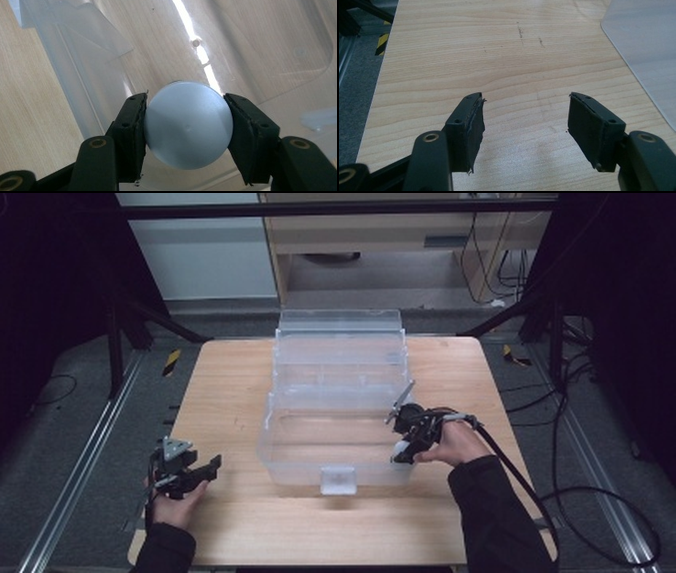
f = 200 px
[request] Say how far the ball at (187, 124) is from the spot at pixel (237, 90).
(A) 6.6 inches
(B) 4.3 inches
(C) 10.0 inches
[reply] (B)
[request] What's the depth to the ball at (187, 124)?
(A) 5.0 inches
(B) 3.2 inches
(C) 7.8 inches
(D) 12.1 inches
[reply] (B)
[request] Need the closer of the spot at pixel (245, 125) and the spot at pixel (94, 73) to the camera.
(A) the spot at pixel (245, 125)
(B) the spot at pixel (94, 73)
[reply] (A)
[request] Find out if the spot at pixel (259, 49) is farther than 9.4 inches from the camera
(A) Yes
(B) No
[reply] (B)
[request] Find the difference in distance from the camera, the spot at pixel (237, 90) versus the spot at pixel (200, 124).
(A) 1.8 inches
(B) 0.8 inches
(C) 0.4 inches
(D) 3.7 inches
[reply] (D)
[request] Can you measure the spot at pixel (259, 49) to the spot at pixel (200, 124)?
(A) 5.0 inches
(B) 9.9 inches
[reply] (A)
